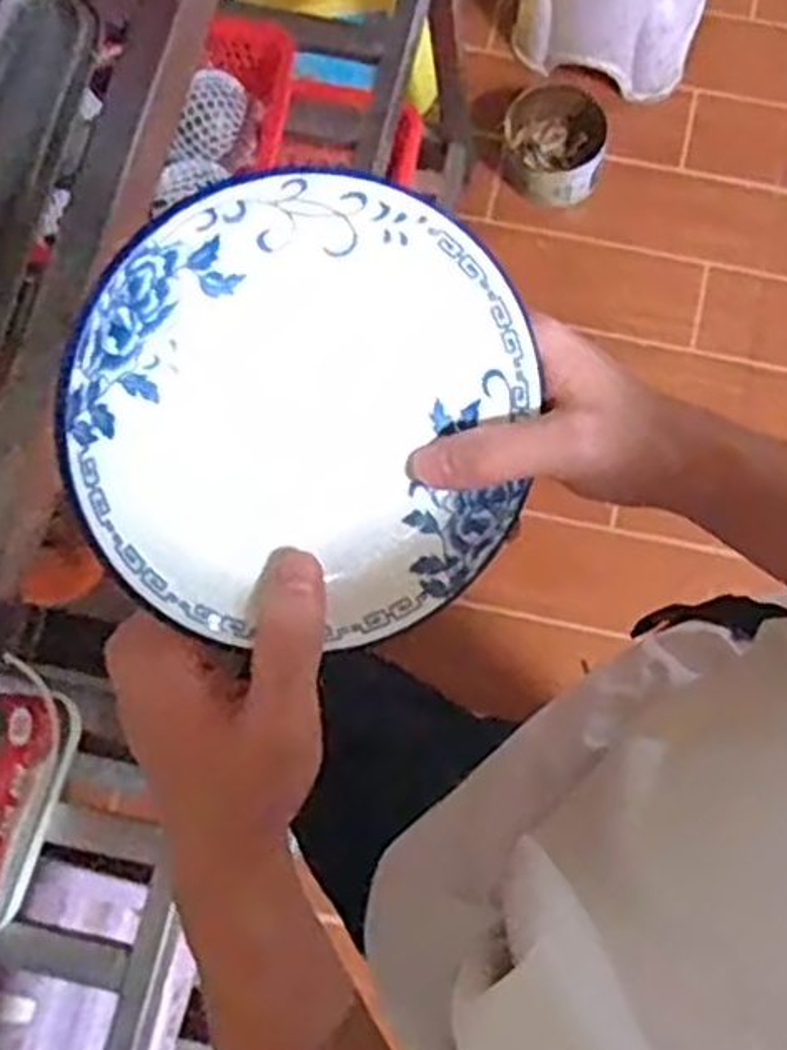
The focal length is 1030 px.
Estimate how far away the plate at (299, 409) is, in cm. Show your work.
Edge pixels: (54, 409), (540, 409)
True size ≈ 16.5 cm
Size in pixels = 540 - 54 = 486 px
Distance from the camera = focal length · true size / size in pixels = 1030 · 16.5 / 486 = 35.0 cm
